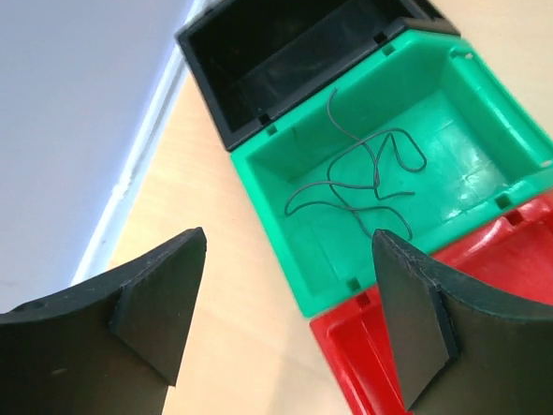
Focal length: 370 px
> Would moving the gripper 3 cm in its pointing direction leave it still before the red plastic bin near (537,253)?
yes
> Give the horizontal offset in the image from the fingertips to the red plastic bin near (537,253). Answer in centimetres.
16.3 cm to the right
